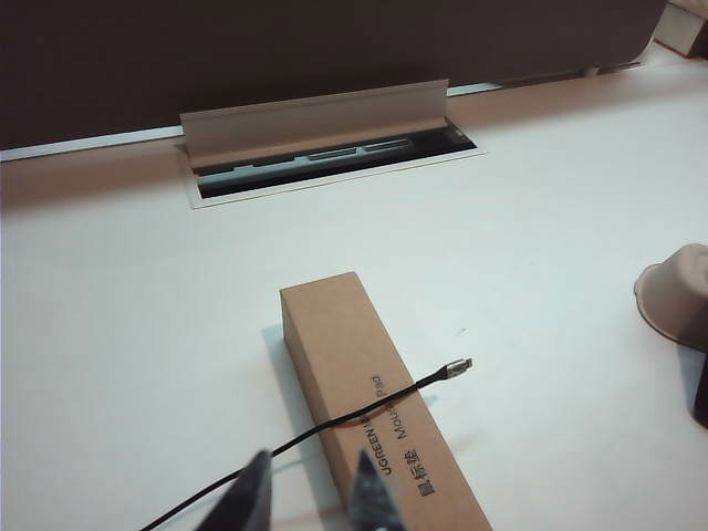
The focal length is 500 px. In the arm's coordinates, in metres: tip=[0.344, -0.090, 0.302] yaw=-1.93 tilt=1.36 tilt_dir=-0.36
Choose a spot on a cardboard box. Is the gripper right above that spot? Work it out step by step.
Cardboard box: at (375, 410)
Where the gripper would land: below the picture
Error right in the picture ≈ 0.022 m
Error up in the picture ≈ 0.142 m
Picture right, in the arm's axes = (cos(yaw), sin(yaw)) = (cos(-1.93), sin(-1.93)) = (-0.352, -0.936)
Picture up, in the arm's axes = (-sin(yaw), cos(yaw)) = (0.936, -0.352)
Move = error right × picture right + error up × picture up = 0.022 × (-0.352, -0.936) + 0.142 × (0.936, -0.352) = (0.125, -0.071) m
New position = tip + move = (0.344, -0.090) + (0.125, -0.071) = (0.469, -0.161) m
Distance to move = √(0.125² + (-0.071)²) = 0.144 m
Lined up (within 0.02 m)? 0.144 ≥ 0.02, so no
